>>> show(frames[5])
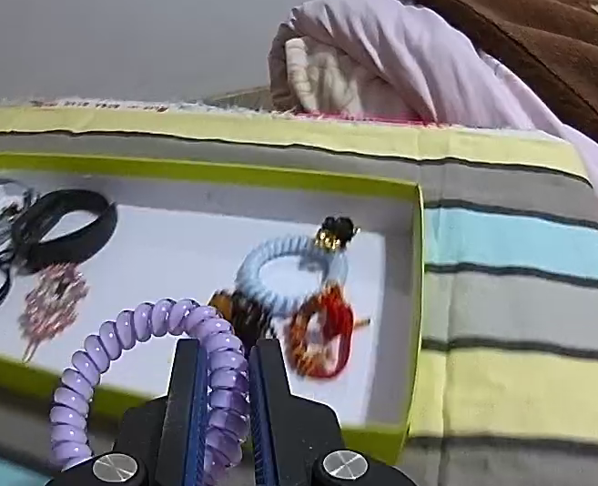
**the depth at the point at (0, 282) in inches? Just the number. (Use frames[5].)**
11.0

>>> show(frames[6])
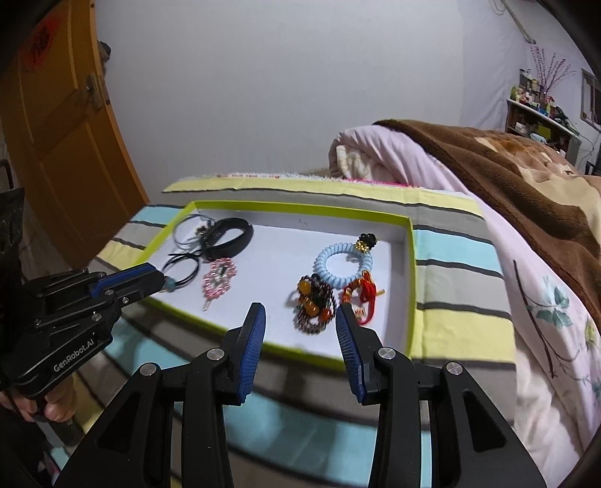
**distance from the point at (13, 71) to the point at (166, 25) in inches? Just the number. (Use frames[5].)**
15.2

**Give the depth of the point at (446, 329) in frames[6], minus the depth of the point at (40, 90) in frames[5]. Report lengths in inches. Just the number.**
-42.0

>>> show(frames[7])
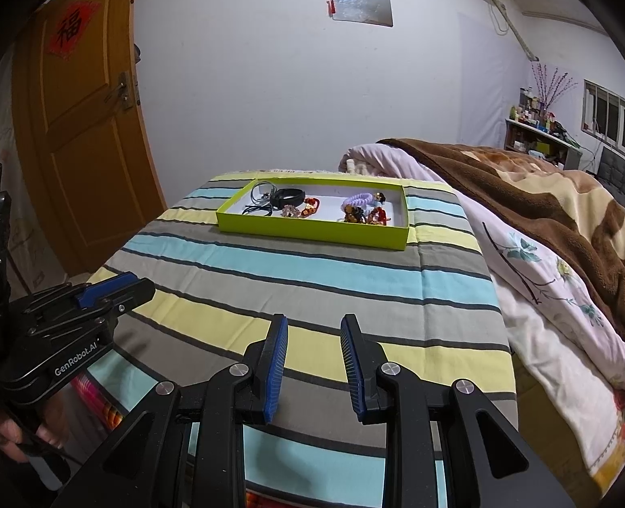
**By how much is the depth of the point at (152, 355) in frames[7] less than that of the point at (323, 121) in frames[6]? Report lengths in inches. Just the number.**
36.0

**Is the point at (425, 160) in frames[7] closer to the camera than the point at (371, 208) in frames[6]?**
nope

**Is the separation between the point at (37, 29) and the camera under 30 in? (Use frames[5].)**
nope

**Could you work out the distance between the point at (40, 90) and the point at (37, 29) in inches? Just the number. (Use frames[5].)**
6.2

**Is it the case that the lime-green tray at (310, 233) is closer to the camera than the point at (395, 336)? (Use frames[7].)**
nope

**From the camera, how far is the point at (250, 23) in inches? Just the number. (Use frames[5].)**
51.0

